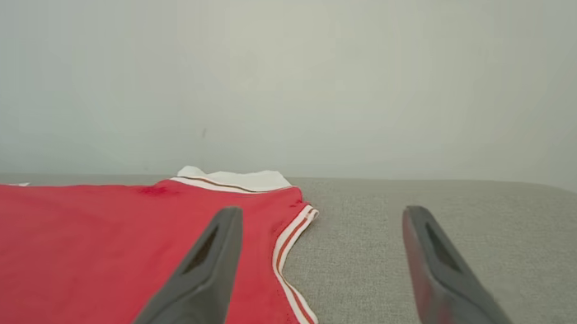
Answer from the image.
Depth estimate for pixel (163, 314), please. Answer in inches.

It's 3.1in away.

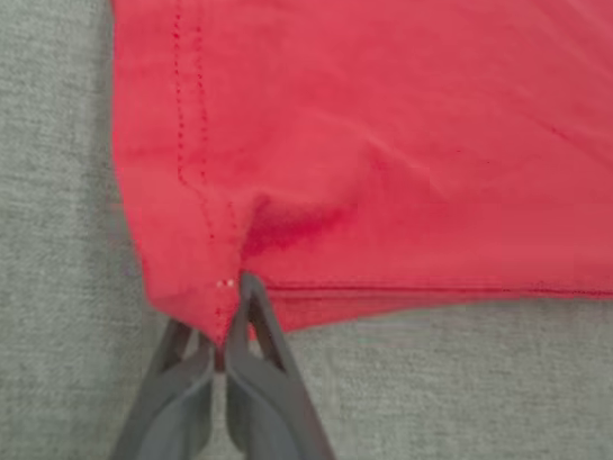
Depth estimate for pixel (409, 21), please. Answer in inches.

It's 6.8in away.

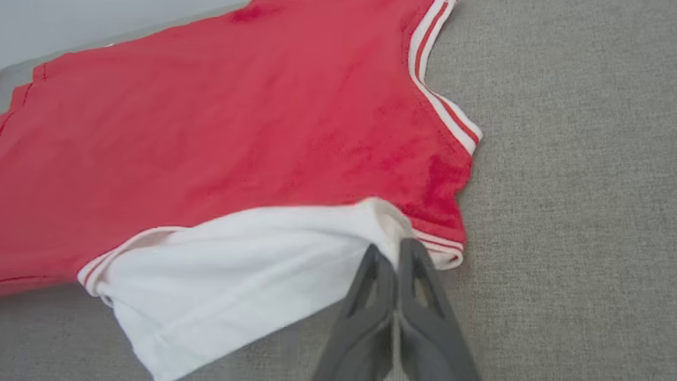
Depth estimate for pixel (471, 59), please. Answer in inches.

It's 10.1in away.

